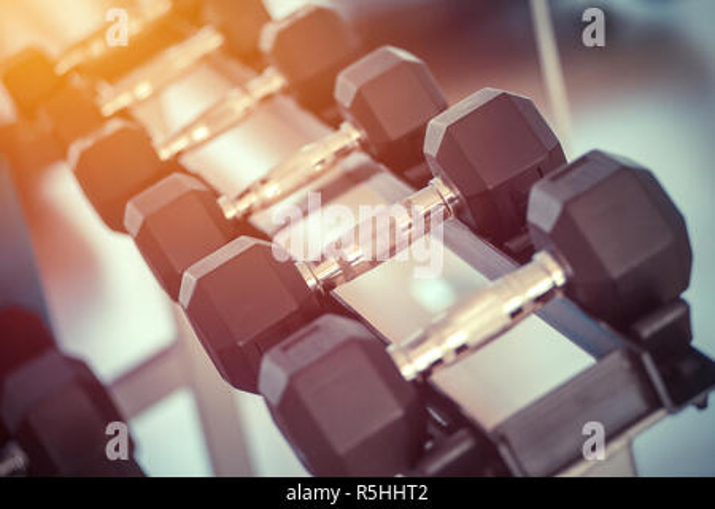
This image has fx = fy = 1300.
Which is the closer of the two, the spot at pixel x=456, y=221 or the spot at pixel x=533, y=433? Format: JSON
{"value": "spot at pixel x=533, y=433"}
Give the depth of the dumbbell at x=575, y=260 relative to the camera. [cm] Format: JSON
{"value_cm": 87.0}
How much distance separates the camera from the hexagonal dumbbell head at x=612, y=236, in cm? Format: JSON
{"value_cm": 85.8}
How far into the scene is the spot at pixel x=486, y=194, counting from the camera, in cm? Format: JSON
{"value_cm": 98.6}
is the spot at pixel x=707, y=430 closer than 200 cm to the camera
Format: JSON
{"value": true}
